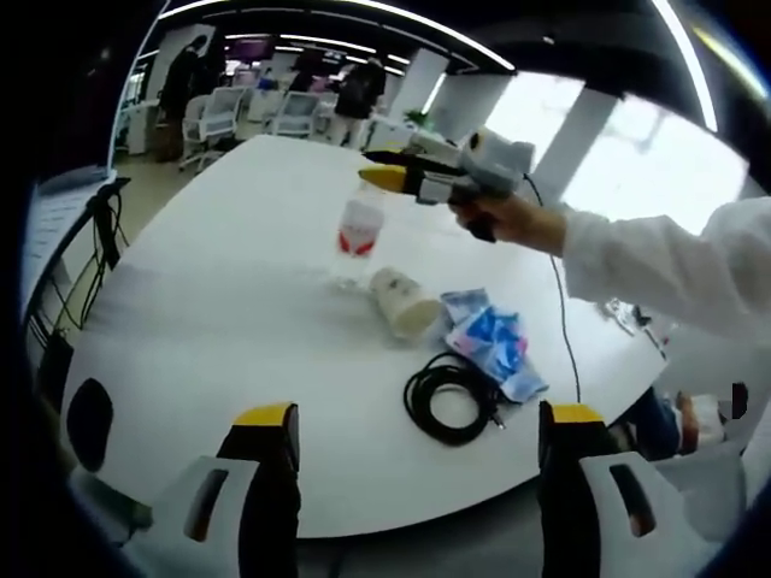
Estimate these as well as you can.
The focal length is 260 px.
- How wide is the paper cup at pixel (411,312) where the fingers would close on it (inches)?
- Roughly 2.3 inches.
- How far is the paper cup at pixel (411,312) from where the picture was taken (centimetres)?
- That's 30.6 centimetres.
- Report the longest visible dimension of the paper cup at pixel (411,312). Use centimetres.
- 9.9 centimetres.
